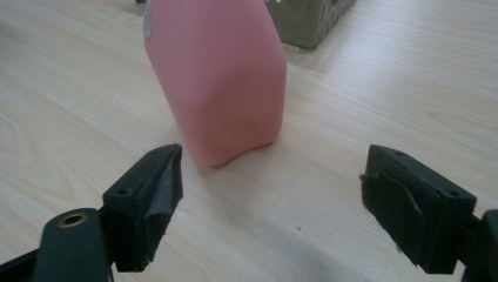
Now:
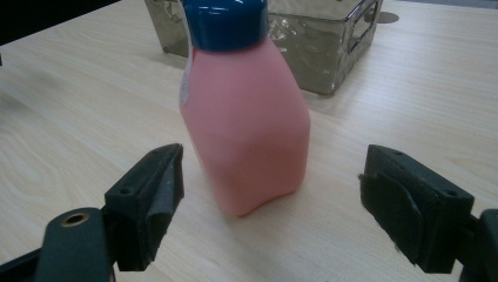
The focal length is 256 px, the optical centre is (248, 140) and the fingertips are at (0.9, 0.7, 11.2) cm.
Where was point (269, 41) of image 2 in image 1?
out of view
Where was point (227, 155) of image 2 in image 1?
[196, 95]
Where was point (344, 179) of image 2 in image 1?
[322, 131]
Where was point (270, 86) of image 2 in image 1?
[242, 20]
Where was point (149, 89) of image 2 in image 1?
[120, 41]
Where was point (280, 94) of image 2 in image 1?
[252, 30]
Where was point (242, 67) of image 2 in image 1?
out of view
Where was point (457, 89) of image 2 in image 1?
[440, 46]
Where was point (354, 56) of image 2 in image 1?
[338, 9]
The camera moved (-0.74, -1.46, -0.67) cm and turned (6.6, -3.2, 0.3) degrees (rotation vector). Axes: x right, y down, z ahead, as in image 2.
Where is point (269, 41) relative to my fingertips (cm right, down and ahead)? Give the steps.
Same point in image 1: out of view, so can't triangulate
Depth by eye ≈ 12.1 cm
Right of the camera = (x - centre x) · depth / focal length = (269 - 248) · 12.1 / 256 = 1.0 cm
Down from the camera = (y - centre y) · depth / focal length = (41 - 140) · 12.1 / 256 = -4.7 cm
From the fingertips = (right, down, depth) - fingertips = (1.0, -4.7, 12.1) - (0.9, 0.7, 11.2) = (0.1, -5.4, 0.9) cm
Is that point where the fingertips would close? no
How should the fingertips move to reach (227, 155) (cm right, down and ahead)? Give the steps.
Same point in image 1: (196, 95)
Lens distortion: small
Without the rotation = (196, 95) rotated by (-6.6, 3.2, -0.3) degrees = (211, 125)
Parallax in y = 125 - 155 = -30 px
Pixels from centre = 125 - 140 = -15 px
Depth = (focal length · move down - pixels from centre · move ahead) / parallax = (256 · (-1.46) - (-15) · (-0.67)) / (-30) = (-373.76 - 10.05) / (-30) = -383.81 / (-30) = 12.8 cm
Right of the camera = (x - centre x) · depth / focal length = (227 - 248) · 12.8 / 256 = -1.1 cm
Down from the camera = (y - centre y) · depth / focal length = (155 - 140) · 12.8 / 256 = 0.8 cm
From the fingertips = (right, down, depth) - fingertips = (-1.1, 0.8, 12.8) - (0.9, 0.7, 11.2) = (-2.0, 0.1, 1.6) cm
Is that point where the fingertips would close? maybe
